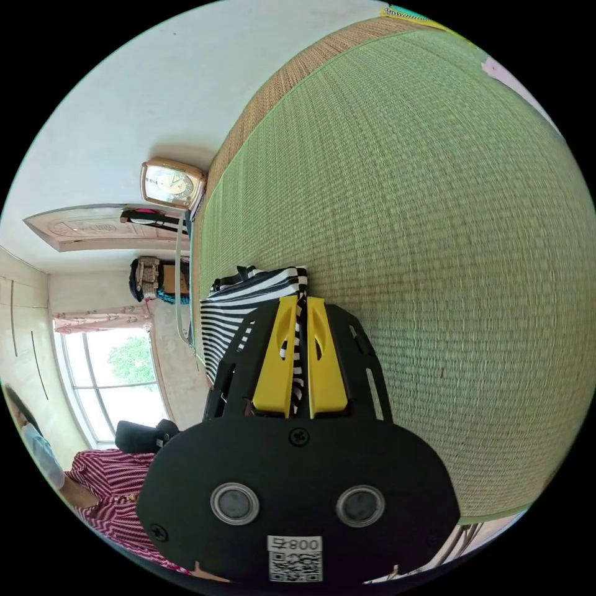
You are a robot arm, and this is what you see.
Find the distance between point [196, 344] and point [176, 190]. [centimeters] 111.9cm
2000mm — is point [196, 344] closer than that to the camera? yes
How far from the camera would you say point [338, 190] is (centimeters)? 20.8cm
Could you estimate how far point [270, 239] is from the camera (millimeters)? 337mm
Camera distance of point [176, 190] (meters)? 0.909m
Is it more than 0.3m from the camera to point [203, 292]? yes
